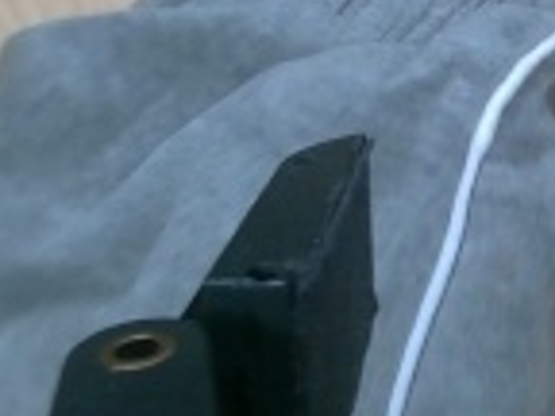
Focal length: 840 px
From the lens, the point at x=414, y=182 is about 0.161 meters away.
A straight line from the point at x=329, y=240 to the point at x=352, y=86 would be 0.102 meters long.
Out of the point at x=341, y=121 and the point at x=425, y=9, closest to the camera is the point at x=341, y=121.
When the point at x=352, y=86 and the point at x=329, y=240 are compared by distance to the camera, the closer is the point at x=329, y=240.
